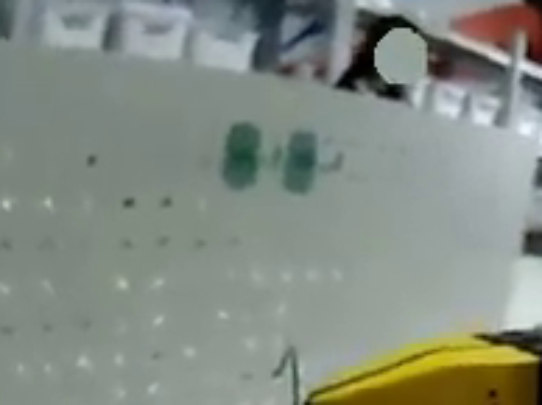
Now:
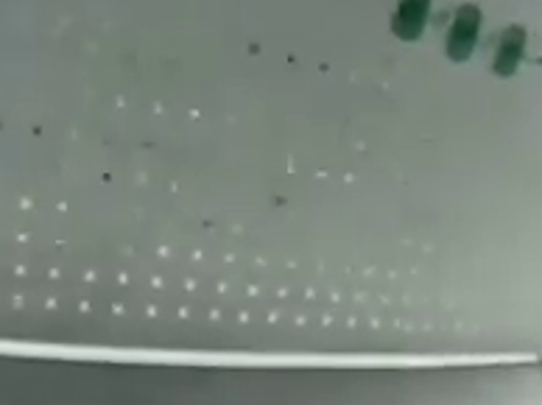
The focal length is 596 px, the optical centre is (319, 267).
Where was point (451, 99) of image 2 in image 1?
[301, 227]
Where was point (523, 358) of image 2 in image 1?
out of view
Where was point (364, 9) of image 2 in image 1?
[190, 158]
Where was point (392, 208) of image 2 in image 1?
[268, 350]
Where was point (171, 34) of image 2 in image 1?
out of view
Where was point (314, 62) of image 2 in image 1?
[151, 228]
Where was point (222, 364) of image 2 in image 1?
out of view
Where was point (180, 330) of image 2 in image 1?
out of view
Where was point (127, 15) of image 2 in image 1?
out of view
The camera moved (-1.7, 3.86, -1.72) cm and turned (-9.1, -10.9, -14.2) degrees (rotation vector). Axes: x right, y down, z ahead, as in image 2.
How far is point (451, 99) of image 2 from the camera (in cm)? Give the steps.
In image 1: (301, 227)
Lens distortion: too large to triangulate
Depth ≈ 44.7 cm
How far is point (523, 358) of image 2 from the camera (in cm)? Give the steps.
In image 1: out of view, so can't triangulate
Depth ≈ 67.7 cm
